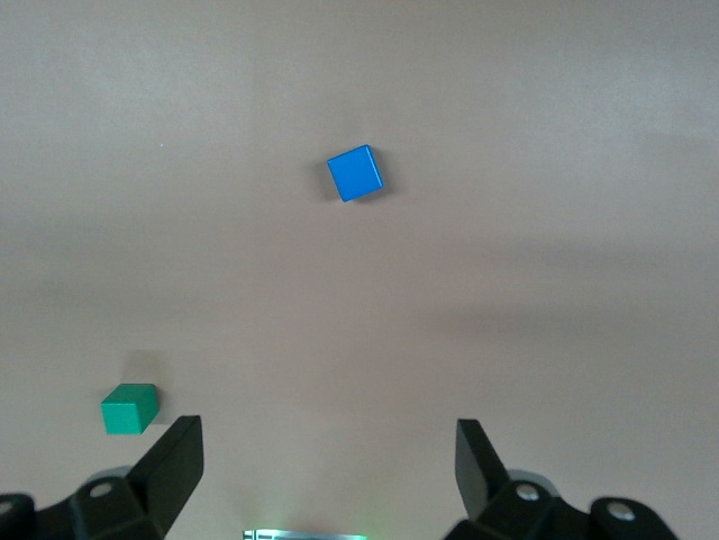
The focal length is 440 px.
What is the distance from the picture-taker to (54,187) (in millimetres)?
535

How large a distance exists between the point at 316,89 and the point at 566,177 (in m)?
0.317

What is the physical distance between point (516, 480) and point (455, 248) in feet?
1.483

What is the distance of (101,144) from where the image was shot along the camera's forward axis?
520mm

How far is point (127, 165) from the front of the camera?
1.730 ft

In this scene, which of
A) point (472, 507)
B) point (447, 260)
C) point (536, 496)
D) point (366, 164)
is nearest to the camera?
point (536, 496)

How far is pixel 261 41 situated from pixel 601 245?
48.0 centimetres

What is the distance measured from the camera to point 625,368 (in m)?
0.595

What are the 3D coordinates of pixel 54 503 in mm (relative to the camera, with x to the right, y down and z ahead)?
(-477, 359, 668)

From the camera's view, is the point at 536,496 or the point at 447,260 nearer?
the point at 536,496

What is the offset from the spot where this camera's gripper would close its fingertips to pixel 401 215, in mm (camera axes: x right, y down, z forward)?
(59, -129, 377)

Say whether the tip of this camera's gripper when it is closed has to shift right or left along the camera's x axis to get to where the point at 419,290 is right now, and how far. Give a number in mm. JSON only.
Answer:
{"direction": "right", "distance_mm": 85}

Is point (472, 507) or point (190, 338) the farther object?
point (190, 338)

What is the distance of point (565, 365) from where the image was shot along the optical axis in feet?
1.949

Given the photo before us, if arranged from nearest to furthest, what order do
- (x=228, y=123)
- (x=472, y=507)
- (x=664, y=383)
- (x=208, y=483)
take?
(x=472, y=507) → (x=228, y=123) → (x=664, y=383) → (x=208, y=483)

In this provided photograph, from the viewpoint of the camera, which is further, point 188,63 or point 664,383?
point 664,383

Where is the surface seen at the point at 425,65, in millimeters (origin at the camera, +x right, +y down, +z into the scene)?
(72, -234, 493)

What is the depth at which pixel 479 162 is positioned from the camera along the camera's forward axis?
52.2 cm

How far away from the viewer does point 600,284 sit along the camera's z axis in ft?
1.843

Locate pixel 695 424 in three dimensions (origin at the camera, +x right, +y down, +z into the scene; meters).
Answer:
(0.478, 0.219, 0.618)

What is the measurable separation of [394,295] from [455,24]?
325mm

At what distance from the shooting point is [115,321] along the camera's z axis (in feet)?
1.918

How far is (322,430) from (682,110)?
61.2 cm

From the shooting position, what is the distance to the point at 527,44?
1.594 feet

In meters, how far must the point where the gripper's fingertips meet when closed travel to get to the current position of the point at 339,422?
0.486

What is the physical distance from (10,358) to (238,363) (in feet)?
1.051

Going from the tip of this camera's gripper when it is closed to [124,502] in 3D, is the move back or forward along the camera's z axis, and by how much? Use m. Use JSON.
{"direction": "back", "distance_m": 0.060}
